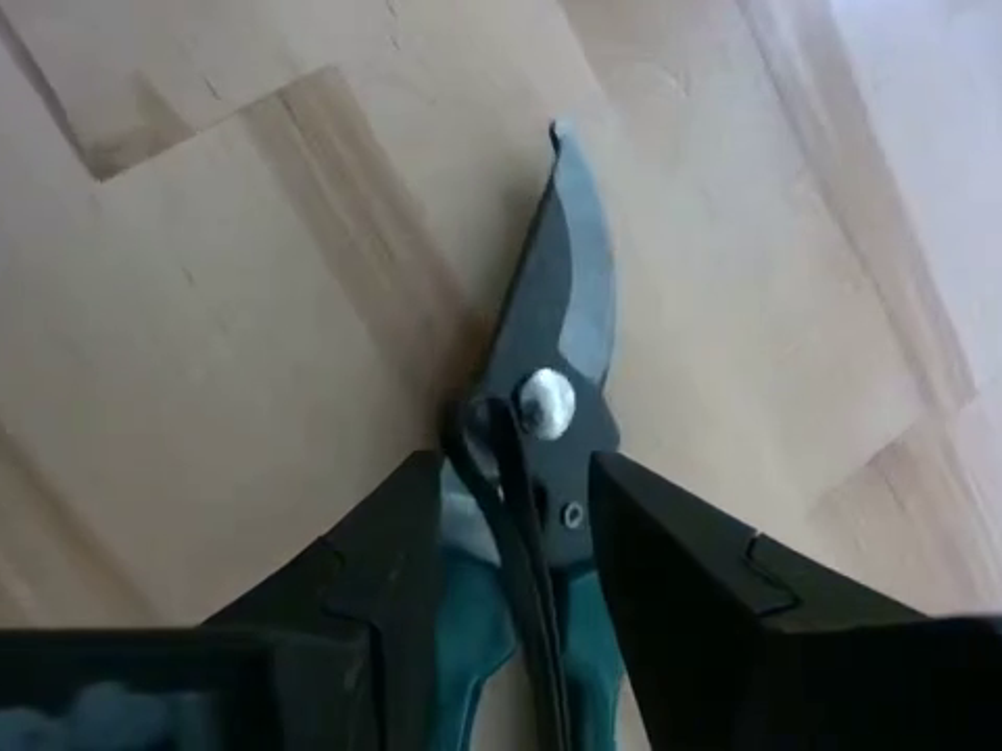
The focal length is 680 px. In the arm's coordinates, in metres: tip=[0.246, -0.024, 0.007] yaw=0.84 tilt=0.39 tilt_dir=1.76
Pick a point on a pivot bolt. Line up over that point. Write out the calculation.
Pivot bolt: pixel (547, 403)
Going straight down, the gripper lands at: (516, 478)
Offset right in the image ≈ 0.006 m
Offset up in the image ≈ 0.012 m
Image right, in the arm's axes = (cos(yaw), sin(yaw)) = (cos(0.84), sin(0.84)) = (0.667, 0.745)
Image up, in the arm's axes = (-sin(yaw), cos(yaw)) = (-0.745, 0.667)
Move = offset right × image right + offset up × image up = 0.006 × (0.667, 0.745) + 0.012 × (-0.745, 0.667) = (-0.005, 0.012) m
Goal = tip + move = (0.246, -0.024) + (-0.005, 0.012) = (0.241, -0.012) m
Length of the move = √((-0.005)² + 0.012²) = 0.013 m
Lined up already (within 0.02 m)? 0.013 < 0.02, so yes
